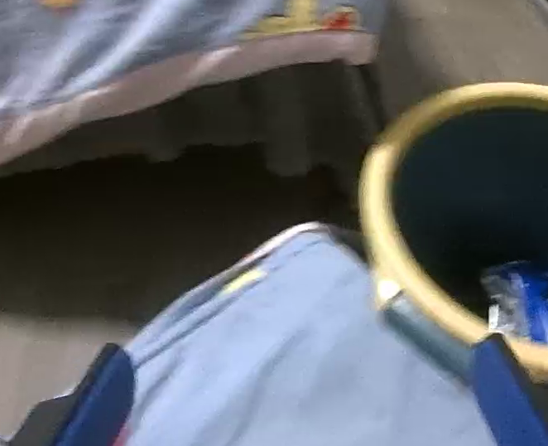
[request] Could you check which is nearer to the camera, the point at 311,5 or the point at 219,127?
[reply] the point at 311,5
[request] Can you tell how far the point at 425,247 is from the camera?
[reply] ~18.8 inches
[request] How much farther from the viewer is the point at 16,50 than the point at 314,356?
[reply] ~5.8 inches
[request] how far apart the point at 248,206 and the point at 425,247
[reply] ~11.5 inches
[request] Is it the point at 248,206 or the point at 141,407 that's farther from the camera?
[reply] the point at 248,206
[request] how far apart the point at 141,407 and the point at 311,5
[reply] ~10.8 inches
